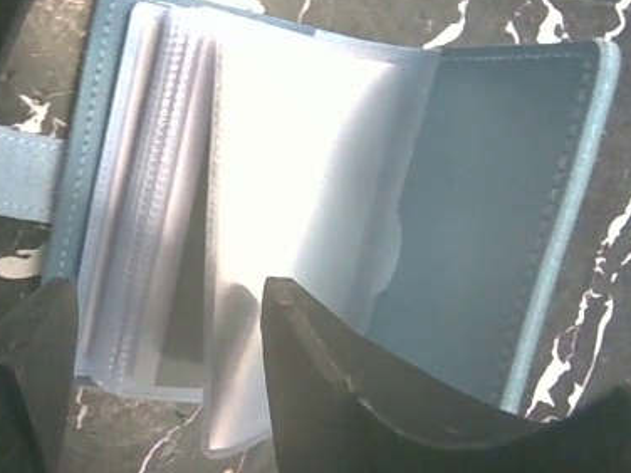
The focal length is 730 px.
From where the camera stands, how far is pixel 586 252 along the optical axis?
0.249 metres

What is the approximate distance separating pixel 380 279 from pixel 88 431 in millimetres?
89

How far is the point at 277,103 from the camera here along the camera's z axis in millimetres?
175

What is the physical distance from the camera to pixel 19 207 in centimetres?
17.2

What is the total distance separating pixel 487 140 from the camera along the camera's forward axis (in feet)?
0.599

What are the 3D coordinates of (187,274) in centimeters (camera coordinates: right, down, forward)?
(-3.2, 0.9, 18.0)

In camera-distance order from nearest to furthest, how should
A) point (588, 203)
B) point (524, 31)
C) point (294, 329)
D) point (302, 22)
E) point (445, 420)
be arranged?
point (445, 420) → point (294, 329) → point (302, 22) → point (524, 31) → point (588, 203)

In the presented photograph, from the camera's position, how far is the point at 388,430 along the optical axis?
70 mm

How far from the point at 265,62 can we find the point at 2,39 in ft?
0.244

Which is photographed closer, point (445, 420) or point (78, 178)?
point (445, 420)

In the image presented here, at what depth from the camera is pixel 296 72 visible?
177 millimetres

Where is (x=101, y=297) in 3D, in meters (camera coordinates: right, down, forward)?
(-0.055, 0.016, 0.181)

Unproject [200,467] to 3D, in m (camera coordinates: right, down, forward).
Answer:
(-0.034, 0.067, 0.211)

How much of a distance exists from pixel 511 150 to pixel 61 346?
11.2 centimetres

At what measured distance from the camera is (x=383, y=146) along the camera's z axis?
19.5cm

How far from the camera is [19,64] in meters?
0.166

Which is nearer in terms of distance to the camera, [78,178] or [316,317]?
[316,317]

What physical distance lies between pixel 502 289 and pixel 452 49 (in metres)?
0.064

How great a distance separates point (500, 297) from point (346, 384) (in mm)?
92

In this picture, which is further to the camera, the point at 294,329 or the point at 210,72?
the point at 210,72

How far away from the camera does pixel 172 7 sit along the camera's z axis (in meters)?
0.172

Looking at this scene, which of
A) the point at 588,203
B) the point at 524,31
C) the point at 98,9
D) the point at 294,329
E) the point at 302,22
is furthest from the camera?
the point at 588,203

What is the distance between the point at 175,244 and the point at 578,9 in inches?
5.47
